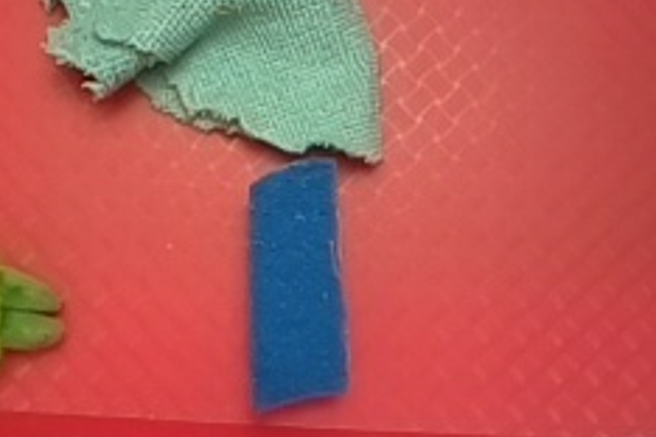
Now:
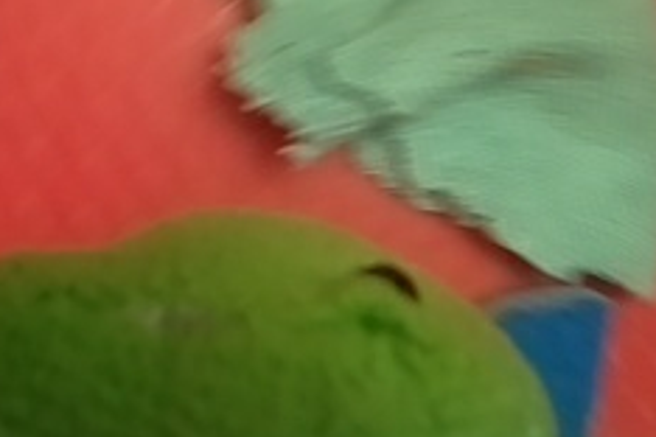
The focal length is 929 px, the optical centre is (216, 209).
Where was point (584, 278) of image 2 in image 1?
[315, 150]
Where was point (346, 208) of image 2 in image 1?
[153, 137]
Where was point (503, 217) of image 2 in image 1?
[252, 120]
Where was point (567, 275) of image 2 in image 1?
[304, 151]
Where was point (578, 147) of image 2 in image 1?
[290, 64]
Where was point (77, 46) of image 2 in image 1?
out of view
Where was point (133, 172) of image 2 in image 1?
[13, 136]
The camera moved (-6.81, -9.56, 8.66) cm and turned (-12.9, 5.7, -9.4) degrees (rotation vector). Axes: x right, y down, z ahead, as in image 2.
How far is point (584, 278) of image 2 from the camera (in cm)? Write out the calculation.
In image 1: (315, 150)
Lens distortion: small
With the camera's turn undone = (315, 150) rotated by (12.9, -5.7, 9.4) degrees = (250, -55)
Shift in x = 250 - 584 = -334 px
Pixels from centre = 250 - 216 = 34 px
Depth = (focal length × move right - pixels from centre × move ahead) / shift = (929 × (-6.81) - 34 × 8.66) / (-334) = (-6326.49 - 294.44) / (-334) = -6620.93 / (-334) = 19.8 cm
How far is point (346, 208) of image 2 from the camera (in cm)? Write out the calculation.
In image 1: (153, 137)
Lens distortion: small
With the camera's turn undone = (153, 137) rotated by (12.9, -5.7, 9.4) degrees = (85, -100)
Shift in y = -100 - 208 = -308 px
Pixels from centre = -100 - 209 = -309 px
Depth = (focal length × move down - pixels from centre × move ahead) / shift = (929 × (-9.56) - (-309) × 8.66) / (-308) = (-8881.24 - (-2675.94)) / (-308) = -6205.3 / (-308) = 20.1 cm
